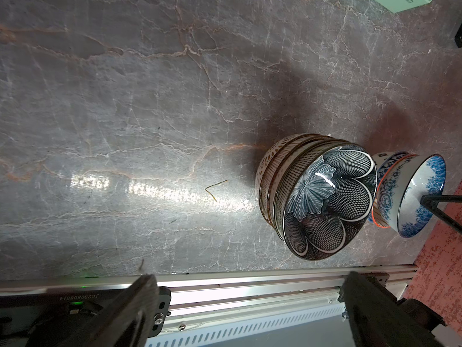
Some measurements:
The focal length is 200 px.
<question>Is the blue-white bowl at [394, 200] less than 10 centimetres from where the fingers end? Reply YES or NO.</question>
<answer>NO</answer>
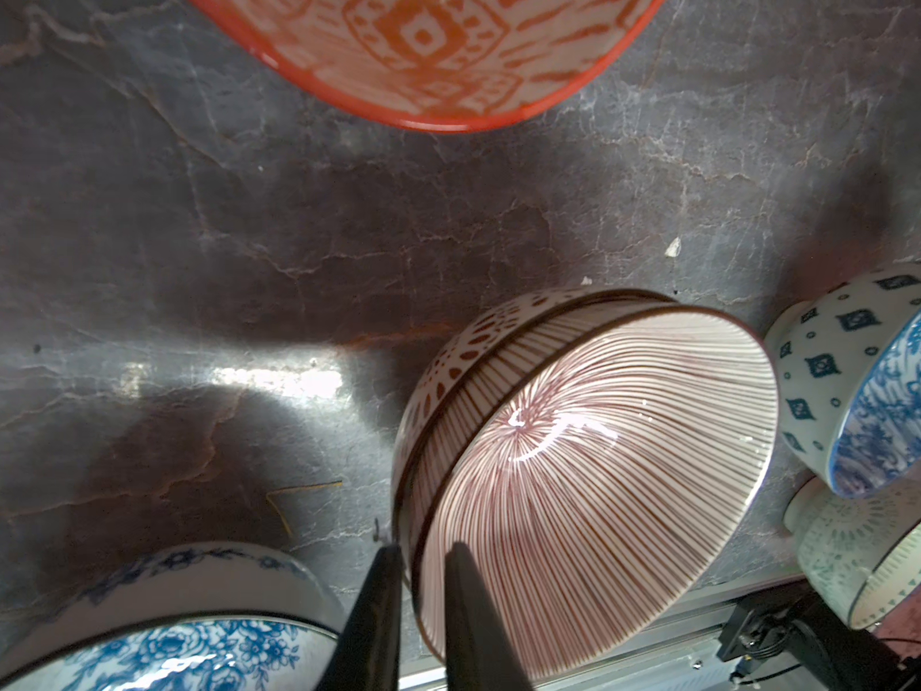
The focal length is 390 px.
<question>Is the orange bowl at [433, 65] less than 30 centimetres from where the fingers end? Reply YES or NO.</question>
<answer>YES</answer>
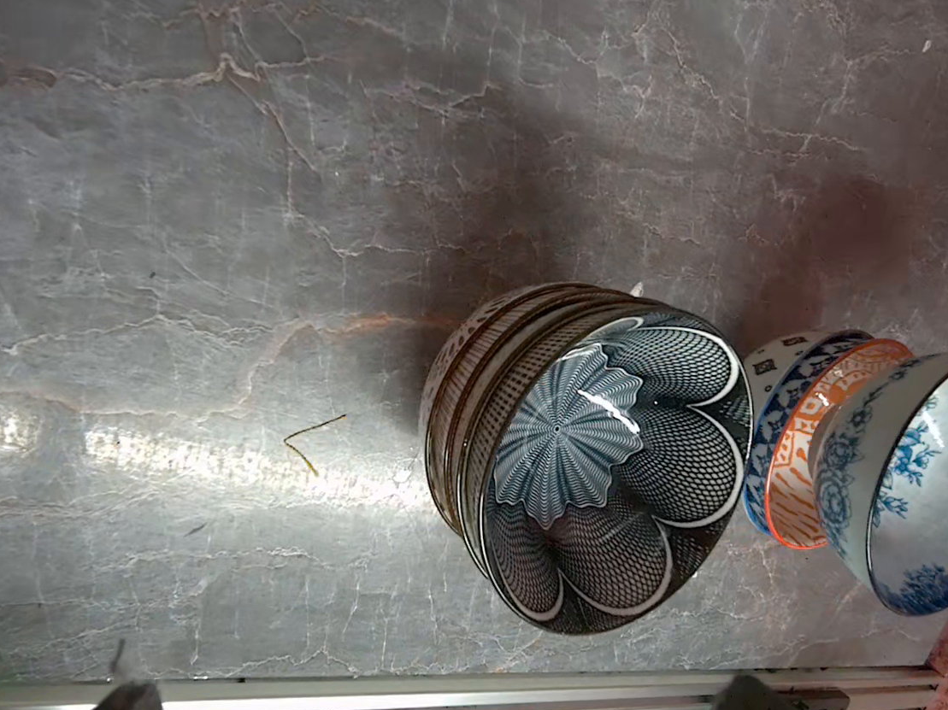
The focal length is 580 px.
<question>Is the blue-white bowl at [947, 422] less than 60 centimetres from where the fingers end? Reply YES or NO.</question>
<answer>YES</answer>
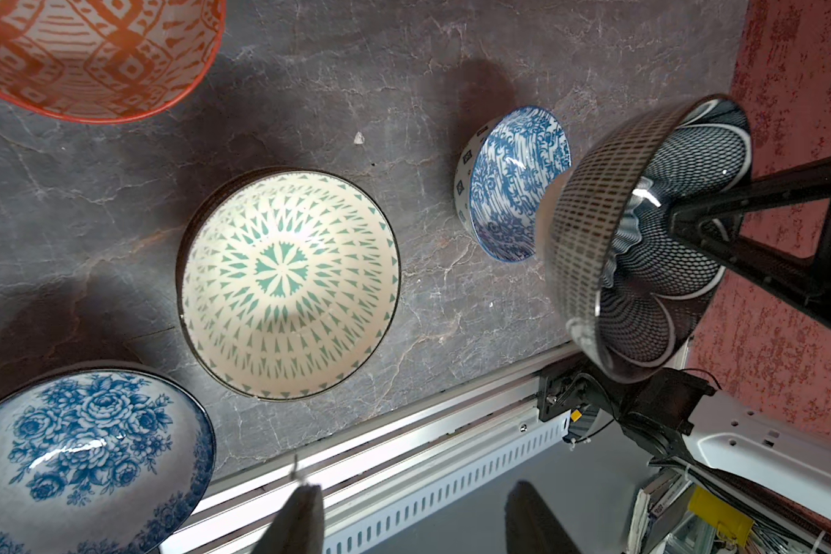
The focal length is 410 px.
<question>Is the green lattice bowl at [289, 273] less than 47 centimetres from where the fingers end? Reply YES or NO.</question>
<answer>YES</answer>
